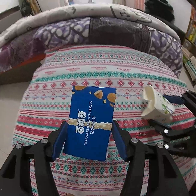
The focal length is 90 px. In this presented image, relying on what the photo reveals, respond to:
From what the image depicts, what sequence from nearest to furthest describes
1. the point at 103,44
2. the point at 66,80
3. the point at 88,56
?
the point at 66,80
the point at 88,56
the point at 103,44

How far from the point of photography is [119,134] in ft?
0.282

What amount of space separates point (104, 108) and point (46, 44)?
40.1 cm

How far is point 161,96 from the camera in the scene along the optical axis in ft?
0.567

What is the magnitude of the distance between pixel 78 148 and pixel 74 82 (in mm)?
167

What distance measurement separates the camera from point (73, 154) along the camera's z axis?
3.72 inches

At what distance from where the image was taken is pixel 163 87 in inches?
8.92

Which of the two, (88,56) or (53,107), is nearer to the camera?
(53,107)

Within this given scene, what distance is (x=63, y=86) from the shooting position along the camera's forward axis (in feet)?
0.726

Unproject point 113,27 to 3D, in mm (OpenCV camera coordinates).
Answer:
(66, -276, 287)

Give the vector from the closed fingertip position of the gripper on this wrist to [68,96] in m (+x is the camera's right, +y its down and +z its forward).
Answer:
(-0.057, -0.040, 0.083)

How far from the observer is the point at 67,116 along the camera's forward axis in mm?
190

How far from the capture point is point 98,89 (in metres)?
0.110

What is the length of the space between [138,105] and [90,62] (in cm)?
18.0

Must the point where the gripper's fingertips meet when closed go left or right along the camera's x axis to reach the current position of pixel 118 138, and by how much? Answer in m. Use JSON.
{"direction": "right", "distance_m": 0.033}

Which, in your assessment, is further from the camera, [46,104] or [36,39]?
[36,39]

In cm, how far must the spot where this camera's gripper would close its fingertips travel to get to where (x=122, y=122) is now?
8.7

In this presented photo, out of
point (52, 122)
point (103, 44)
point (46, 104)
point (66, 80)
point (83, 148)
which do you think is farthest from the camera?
point (103, 44)

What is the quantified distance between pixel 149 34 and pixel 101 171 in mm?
498

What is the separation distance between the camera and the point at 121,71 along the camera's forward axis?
9.42 inches

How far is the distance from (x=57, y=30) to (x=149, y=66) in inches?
15.36

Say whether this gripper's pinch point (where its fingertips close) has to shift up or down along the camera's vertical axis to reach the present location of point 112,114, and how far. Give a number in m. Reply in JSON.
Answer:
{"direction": "up", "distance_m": 0.020}

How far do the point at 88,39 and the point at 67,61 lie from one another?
136 millimetres

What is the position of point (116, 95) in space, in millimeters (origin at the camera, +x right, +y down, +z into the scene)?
(43, -5, 212)

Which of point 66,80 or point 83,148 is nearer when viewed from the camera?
point 83,148

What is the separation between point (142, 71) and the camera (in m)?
0.249

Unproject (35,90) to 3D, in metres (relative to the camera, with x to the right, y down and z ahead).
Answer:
(-0.175, -0.021, 0.220)
